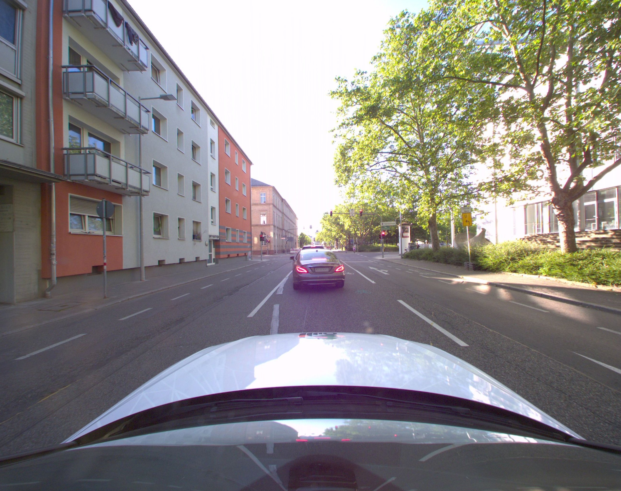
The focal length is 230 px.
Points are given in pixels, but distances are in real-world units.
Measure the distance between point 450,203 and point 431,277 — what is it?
1216 centimetres

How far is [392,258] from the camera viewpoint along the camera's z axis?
81.6 ft

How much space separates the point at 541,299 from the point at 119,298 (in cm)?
1273

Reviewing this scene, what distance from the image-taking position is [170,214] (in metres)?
13.5

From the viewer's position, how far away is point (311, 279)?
24.8 feet

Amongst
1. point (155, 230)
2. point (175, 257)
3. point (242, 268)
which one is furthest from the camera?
point (242, 268)

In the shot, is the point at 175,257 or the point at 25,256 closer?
the point at 25,256

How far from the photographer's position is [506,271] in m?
10.8

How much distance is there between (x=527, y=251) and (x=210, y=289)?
47.2 feet

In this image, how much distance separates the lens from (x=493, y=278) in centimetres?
969

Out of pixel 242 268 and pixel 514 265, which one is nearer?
pixel 514 265

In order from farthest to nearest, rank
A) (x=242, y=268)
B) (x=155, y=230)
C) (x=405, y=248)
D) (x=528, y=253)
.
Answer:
(x=405, y=248) → (x=242, y=268) → (x=155, y=230) → (x=528, y=253)

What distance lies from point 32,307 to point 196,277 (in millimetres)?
6036

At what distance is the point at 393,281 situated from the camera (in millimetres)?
9770

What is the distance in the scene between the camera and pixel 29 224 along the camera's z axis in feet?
23.0

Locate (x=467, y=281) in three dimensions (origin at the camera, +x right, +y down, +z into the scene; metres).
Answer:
(6.49, 1.55, 9.89)

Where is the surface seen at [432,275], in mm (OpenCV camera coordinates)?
(5995, 1574, 11806)

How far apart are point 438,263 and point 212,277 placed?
1541 centimetres

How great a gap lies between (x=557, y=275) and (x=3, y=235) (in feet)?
59.7

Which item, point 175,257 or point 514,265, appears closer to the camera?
point 514,265

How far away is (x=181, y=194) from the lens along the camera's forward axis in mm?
14874

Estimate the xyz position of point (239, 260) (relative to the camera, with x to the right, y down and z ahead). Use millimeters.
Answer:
(-8273, 1779, 25587)

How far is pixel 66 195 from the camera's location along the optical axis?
7897mm
